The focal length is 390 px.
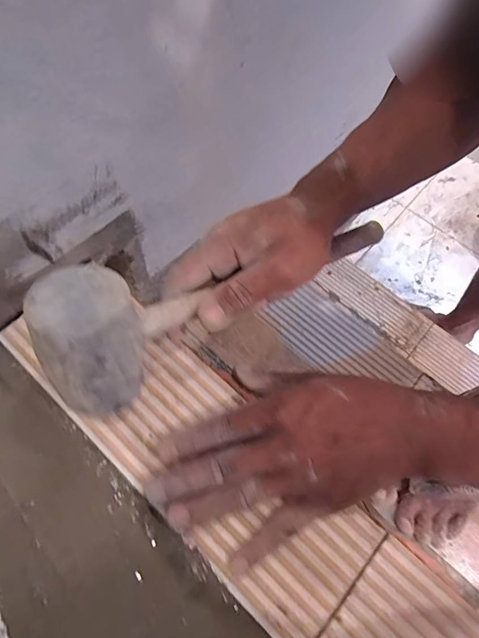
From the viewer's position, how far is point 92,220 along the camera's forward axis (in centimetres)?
32.2

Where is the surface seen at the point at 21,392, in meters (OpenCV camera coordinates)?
(-0.171, 0.058, 0.309)

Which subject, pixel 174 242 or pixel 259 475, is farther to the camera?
pixel 174 242

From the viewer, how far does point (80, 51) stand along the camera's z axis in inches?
8.81

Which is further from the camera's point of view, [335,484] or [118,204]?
[118,204]

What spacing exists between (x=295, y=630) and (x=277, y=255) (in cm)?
24.0

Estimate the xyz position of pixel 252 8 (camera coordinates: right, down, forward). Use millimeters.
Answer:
(10, -243, 307)

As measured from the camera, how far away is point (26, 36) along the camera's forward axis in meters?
0.197

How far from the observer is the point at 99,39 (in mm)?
228

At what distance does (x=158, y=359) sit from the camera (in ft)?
1.034

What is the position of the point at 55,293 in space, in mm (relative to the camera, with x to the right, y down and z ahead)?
(-99, -14, 212)

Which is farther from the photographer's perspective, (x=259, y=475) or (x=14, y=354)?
(x=14, y=354)

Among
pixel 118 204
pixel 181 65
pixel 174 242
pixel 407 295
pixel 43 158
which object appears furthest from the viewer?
pixel 407 295

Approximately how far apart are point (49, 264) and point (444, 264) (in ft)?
3.737

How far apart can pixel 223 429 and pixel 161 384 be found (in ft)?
0.222

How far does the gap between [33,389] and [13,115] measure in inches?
7.59

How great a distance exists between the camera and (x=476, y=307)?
877 millimetres

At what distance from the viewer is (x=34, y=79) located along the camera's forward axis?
0.704ft

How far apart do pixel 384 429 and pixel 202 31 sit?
306mm

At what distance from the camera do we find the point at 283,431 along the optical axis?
256 mm

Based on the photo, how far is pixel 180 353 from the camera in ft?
1.052

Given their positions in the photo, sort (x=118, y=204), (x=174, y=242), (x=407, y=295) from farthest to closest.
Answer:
(x=407, y=295) > (x=174, y=242) > (x=118, y=204)

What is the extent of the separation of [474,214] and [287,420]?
1.292m
